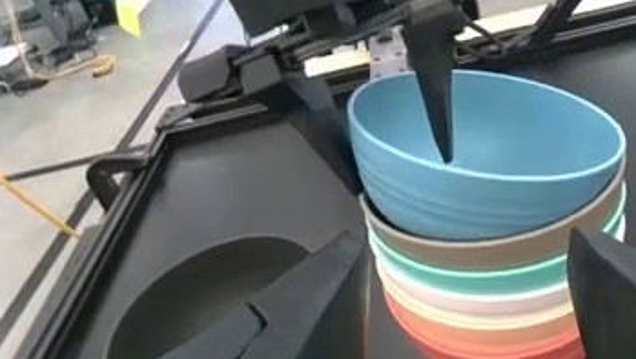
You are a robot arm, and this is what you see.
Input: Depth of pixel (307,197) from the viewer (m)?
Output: 0.62 metres
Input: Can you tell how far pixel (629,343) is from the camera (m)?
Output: 0.08 metres
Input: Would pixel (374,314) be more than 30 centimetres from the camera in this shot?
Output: Yes
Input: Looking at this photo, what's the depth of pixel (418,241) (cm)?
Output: 28 centimetres
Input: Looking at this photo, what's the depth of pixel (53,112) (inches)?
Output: 150 inches
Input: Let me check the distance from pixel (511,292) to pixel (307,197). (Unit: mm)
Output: 355 millimetres
